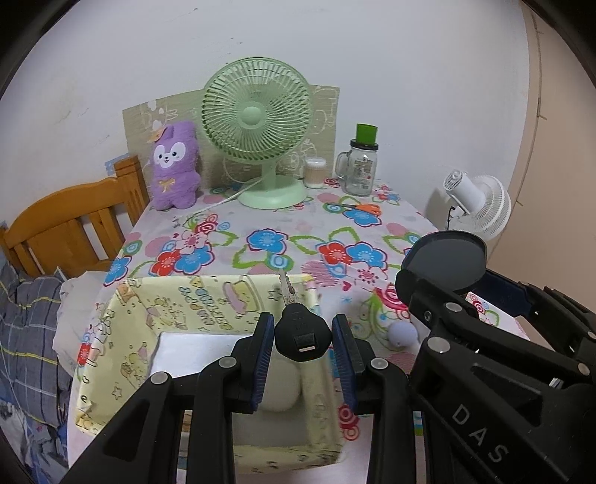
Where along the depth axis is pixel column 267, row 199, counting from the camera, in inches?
Close to 19.3 inches.

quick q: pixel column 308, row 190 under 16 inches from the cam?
No.

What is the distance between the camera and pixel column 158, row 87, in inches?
Looks like 14.5 inches.

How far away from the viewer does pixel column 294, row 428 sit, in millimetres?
I'd say 175 millimetres.

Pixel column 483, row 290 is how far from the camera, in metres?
0.107 metres or so.

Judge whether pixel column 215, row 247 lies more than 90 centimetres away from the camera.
No.

